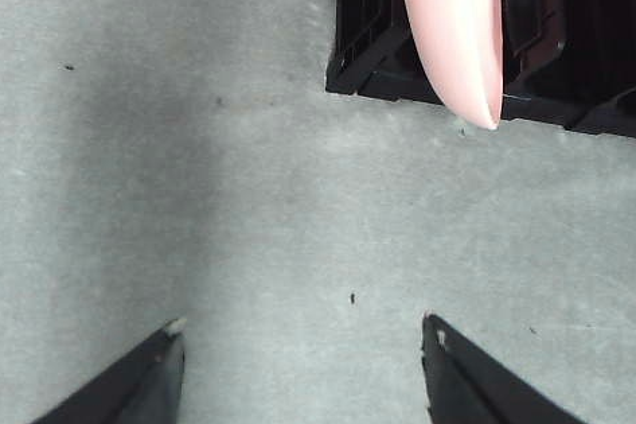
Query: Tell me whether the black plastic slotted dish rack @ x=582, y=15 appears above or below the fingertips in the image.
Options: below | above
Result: above
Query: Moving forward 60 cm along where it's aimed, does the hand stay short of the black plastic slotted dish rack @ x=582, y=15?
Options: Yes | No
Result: No
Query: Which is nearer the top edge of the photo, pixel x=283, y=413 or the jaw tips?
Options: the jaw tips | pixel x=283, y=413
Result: the jaw tips
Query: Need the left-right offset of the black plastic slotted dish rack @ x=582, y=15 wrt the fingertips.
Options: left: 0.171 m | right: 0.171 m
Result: right: 0.171 m
